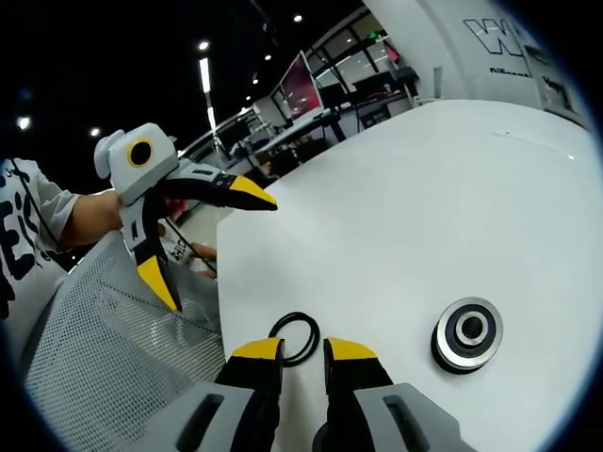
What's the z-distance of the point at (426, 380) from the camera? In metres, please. 0.075 metres
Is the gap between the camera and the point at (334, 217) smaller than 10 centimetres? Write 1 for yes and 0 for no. 0
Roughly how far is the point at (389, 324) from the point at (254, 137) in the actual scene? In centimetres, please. 429.9 centimetres
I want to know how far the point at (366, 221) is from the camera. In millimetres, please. 214 millimetres
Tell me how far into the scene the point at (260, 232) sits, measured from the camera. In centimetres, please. 33.0 centimetres
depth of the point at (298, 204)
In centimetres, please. 34.4 centimetres
